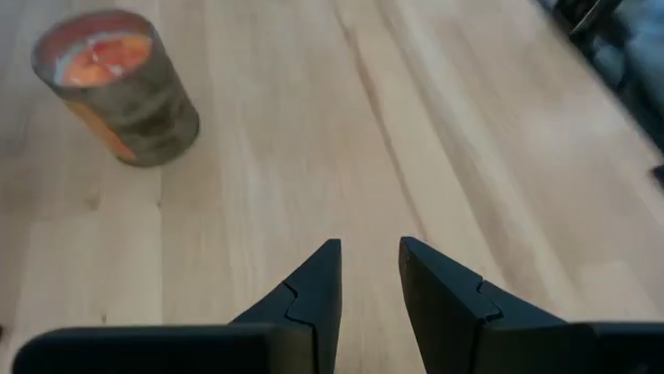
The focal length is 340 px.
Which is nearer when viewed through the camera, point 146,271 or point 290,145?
point 146,271

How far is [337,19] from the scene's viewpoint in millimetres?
374

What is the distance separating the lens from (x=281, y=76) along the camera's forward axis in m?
0.33

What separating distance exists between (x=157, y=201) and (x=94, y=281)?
68mm

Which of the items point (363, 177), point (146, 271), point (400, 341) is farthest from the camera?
point (363, 177)

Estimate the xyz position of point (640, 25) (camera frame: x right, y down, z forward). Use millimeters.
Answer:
(305, -159, 332)

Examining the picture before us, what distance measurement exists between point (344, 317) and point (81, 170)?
0.787ft

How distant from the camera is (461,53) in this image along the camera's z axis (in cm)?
35.2

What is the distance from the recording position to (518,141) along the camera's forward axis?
0.30 metres

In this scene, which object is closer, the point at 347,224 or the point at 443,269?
the point at 443,269

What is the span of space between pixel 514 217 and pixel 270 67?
25.7cm

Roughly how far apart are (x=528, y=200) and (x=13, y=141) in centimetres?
43.0

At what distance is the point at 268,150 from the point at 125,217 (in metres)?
0.12

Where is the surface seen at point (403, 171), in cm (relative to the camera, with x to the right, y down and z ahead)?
(5.9, -1.3, 28.1)

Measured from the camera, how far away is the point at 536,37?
0.37m

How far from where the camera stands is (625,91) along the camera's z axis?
0.33 m

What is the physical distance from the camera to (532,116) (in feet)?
1.03

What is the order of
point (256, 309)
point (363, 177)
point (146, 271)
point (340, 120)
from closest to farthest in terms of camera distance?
1. point (256, 309)
2. point (146, 271)
3. point (363, 177)
4. point (340, 120)

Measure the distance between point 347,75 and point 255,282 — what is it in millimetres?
212

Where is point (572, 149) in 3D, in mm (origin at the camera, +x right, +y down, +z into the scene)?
(212, -33, 295)

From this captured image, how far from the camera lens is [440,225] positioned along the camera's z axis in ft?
0.85

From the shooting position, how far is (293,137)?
11.65 inches

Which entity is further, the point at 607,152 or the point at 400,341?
the point at 607,152
